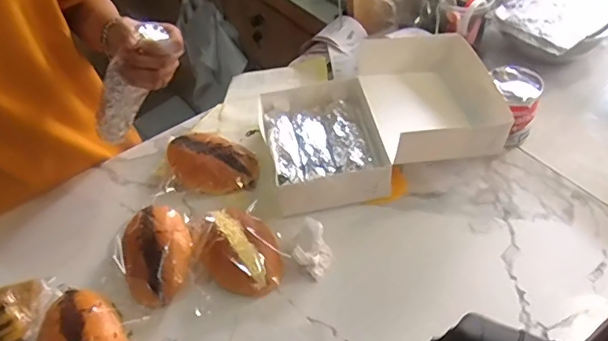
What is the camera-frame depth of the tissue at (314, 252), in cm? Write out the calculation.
Edges: (314, 218), (314, 280)
Real size across the line of sight ~ 7.3 cm
Size in pixels = 280 - 218 = 62 px
Focal length ~ 520 px
Depth = focal length * real size / size in pixels = 520 * 7.3 / 62 = 61.2 cm
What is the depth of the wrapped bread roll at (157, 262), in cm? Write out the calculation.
Edges: (157, 205), (157, 308)
Real size across the line of sight ~ 12.2 cm
Size in pixels = 308 - 205 = 103 px
Depth = focal length * real size / size in pixels = 520 * 12.2 / 103 = 61.6 cm
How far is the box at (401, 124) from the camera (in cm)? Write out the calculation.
Edges: (271, 158), (489, 74)
Real size across the line of sight ~ 31.7 cm
Size in pixels = sqrt((489 - 271)**2 + (158 - 74)**2) = 234 px
Depth = focal length * real size / size in pixels = 520 * 31.7 / 234 = 70.4 cm
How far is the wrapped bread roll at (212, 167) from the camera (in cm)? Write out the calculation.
Edges: (167, 162), (258, 162)
Real size across the line of sight ~ 12.5 cm
Size in pixels = 258 - 167 = 91 px
Depth = focal length * real size / size in pixels = 520 * 12.5 / 91 = 71.4 cm
